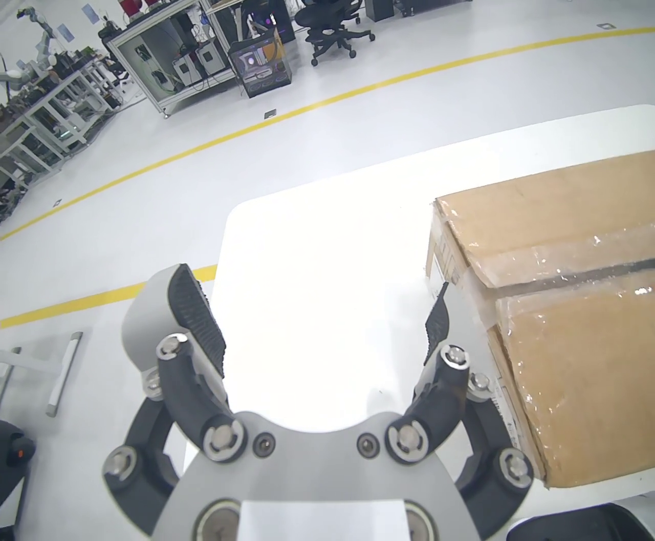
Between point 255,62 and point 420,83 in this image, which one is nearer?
point 420,83

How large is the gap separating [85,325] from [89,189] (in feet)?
6.242

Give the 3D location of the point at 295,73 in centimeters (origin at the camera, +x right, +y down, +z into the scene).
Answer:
(-23.9, -210.3, 248.7)

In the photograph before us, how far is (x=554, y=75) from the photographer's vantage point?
4.805 feet

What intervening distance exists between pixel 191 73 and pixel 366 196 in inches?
129.50

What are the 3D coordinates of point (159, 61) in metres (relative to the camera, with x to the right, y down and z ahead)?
(-1.755, -2.337, 2.505)

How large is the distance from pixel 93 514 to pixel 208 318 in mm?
1503

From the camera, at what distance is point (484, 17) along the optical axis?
2.124 metres

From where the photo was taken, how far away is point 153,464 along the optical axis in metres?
0.066

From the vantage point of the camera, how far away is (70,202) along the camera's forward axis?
2.482 meters

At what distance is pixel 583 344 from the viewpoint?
0.487ft

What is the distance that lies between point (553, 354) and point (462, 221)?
0.417ft

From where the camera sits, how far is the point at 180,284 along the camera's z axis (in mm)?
95

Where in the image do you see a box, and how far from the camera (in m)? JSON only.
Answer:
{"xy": [580, 369], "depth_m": 0.144}

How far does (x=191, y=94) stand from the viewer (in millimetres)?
2722

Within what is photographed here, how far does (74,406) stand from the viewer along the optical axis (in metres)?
1.151

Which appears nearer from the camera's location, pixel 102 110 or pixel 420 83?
pixel 420 83

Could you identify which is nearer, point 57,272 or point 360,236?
point 360,236
